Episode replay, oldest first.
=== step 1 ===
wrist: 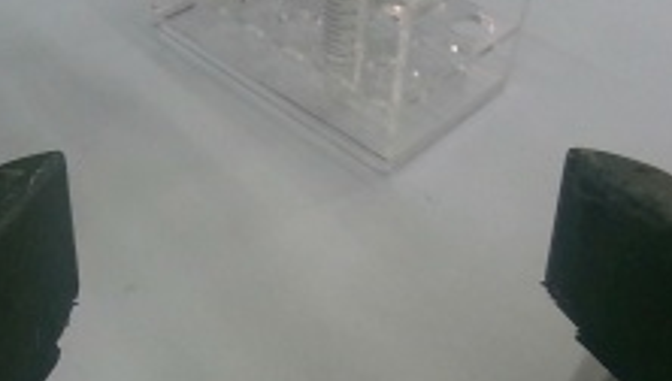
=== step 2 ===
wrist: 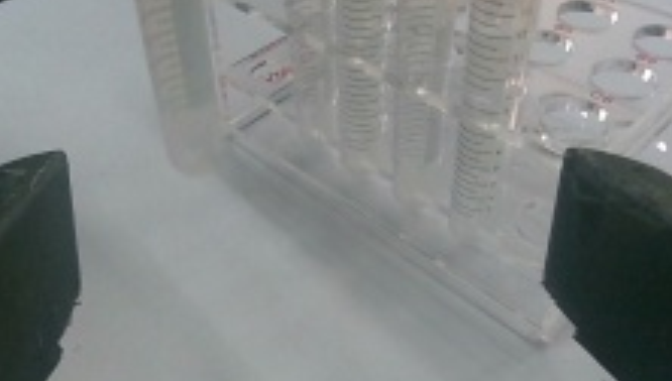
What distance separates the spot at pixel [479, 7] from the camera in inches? 6.5
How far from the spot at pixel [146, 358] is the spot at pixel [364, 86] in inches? 4.4
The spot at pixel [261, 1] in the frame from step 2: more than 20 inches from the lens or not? No
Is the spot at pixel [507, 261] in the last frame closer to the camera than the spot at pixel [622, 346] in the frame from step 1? No
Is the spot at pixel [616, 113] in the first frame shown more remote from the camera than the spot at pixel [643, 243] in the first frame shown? Yes
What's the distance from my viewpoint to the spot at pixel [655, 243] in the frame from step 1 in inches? 3.3
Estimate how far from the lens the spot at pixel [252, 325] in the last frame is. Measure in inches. 8.4
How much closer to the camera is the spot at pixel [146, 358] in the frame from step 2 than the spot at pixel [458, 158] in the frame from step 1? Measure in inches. 2.5
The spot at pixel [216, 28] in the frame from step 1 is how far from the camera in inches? 12.8
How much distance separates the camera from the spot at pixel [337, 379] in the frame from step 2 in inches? 7.9
